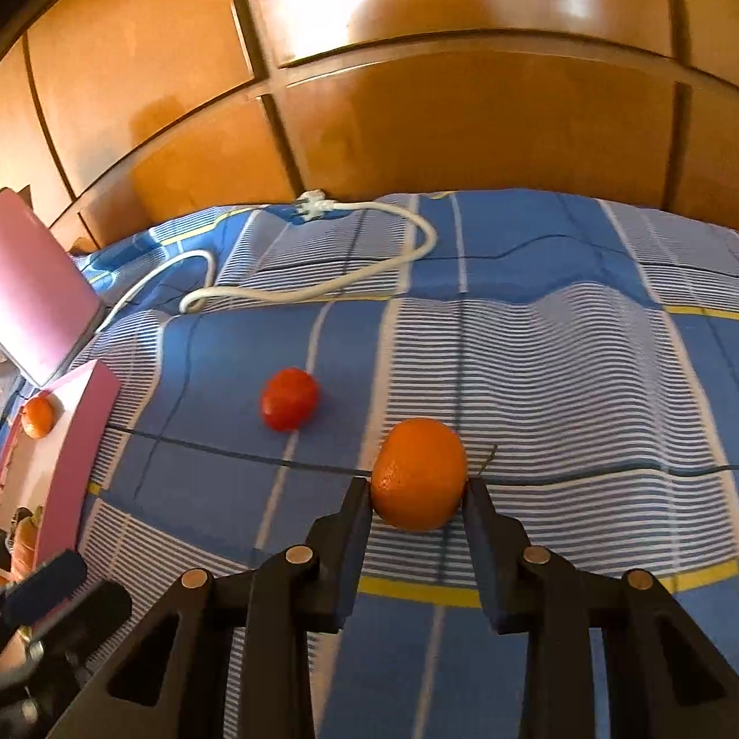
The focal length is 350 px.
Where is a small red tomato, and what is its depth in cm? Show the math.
Position in the image: (291, 395)
Edges: (278, 430), (299, 369)
Span in pixels = √((299 − 278)² + (430 − 369)²) = 65 px
Real span ≈ 3.0 cm
Depth = focal length × real span ÷ span in pixels = 350 × 3.0 ÷ 65 = 16.2 cm
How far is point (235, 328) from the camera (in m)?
0.193
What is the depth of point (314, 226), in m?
0.284
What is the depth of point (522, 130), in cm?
23.9
